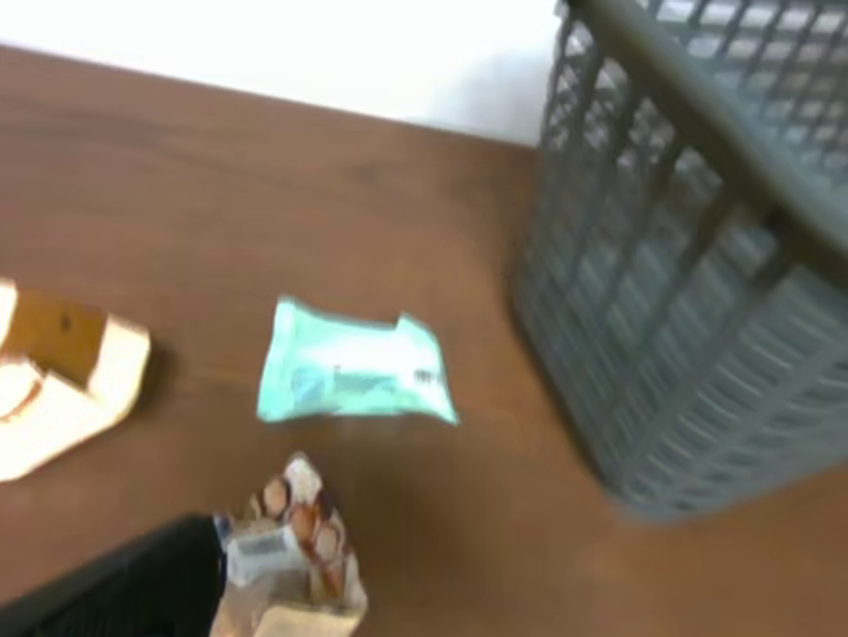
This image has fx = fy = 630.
**Question:** To point the jaws dead-on at the tan wrapper near <293, 605>, how much should they move horizontally and vertically in the tool frame?
**Answer:** 9.9 cm to the left, 15.8 cm down.

